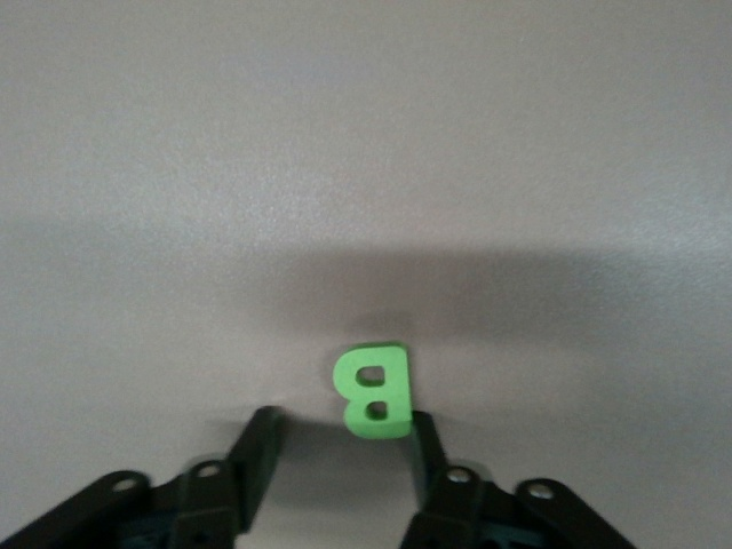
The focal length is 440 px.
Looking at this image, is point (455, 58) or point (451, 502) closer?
point (451, 502)

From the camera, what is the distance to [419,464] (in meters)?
0.135

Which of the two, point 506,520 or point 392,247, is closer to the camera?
point 506,520

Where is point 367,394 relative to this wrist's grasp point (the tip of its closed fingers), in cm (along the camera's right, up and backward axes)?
(1.0, 2.4, 1.7)

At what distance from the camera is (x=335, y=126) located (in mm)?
148

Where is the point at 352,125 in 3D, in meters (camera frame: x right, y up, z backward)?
(-0.006, 0.052, -0.148)

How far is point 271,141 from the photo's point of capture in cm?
15.0

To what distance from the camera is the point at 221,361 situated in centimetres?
15.6

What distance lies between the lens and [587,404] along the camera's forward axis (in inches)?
5.99

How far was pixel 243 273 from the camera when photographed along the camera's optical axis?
153mm

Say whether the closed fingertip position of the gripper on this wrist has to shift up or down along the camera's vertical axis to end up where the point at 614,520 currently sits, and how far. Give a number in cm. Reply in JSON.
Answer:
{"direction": "down", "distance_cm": 2.3}

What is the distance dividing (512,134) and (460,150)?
0.018 meters

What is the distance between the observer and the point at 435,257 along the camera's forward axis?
0.494 ft

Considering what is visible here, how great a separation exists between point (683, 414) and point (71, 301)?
8.55 inches

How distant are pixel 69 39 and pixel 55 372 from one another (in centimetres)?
11.5

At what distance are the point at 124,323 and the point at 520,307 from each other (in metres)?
0.139

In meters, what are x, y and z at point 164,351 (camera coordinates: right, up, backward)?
(-0.073, -0.026, -0.156)

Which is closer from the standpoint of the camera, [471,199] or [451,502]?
[451,502]

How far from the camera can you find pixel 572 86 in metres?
0.145

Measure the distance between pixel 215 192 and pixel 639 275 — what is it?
0.147m

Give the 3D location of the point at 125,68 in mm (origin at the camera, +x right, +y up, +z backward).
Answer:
(-83, 72, -149)

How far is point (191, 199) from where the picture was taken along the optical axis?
0.499ft

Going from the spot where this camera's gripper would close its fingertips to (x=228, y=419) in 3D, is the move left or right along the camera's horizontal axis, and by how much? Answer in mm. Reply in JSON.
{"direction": "left", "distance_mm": 40}

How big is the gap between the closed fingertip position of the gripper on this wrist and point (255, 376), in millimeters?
42

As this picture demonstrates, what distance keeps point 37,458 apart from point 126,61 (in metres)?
0.145
